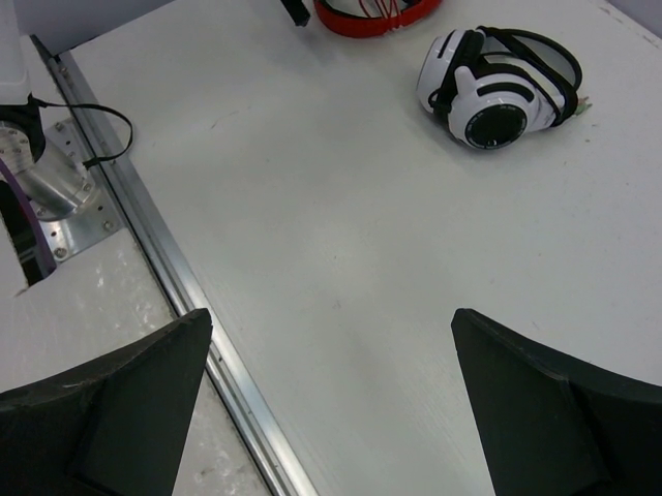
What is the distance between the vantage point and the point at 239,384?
41.0 cm

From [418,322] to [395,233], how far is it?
0.346 ft

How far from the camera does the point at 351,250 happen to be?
0.46 meters

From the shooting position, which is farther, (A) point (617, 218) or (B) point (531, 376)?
(A) point (617, 218)

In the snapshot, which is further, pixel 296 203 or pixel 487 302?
pixel 296 203

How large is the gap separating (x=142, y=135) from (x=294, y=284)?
29.8cm

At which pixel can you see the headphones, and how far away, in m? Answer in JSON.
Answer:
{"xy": [372, 16], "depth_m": 0.589}

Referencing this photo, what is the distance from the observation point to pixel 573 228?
1.496 feet

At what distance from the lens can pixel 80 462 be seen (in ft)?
0.24

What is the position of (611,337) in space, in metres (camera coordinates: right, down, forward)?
(0.280, 0.088, 0.409)

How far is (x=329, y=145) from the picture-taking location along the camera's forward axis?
1.693 feet

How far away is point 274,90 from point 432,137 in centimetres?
22.4

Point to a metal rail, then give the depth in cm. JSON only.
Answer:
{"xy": [175, 279], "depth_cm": 45.8}

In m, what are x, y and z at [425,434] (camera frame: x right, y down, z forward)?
(0.085, 0.175, 0.384)

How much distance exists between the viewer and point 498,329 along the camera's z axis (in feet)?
0.38

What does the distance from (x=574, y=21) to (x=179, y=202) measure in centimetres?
60.2

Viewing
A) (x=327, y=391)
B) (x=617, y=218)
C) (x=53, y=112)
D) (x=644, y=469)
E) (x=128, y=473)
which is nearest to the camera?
(x=644, y=469)

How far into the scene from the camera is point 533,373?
3.53 inches

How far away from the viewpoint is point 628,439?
6.1cm
